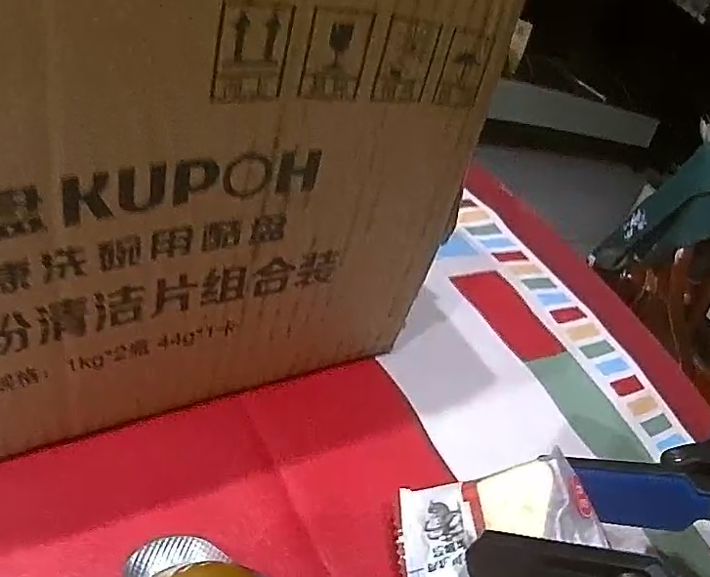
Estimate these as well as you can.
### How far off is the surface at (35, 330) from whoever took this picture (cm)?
The camera is 13.1 centimetres from the surface at (35, 330).

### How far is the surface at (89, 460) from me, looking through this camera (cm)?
Close to 16.4 centimetres.

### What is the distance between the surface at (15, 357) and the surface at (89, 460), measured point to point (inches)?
approx 1.9 inches

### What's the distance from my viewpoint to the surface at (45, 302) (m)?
0.128 metres, roughly.

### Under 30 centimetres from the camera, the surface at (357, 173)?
Yes

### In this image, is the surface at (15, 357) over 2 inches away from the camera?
Yes

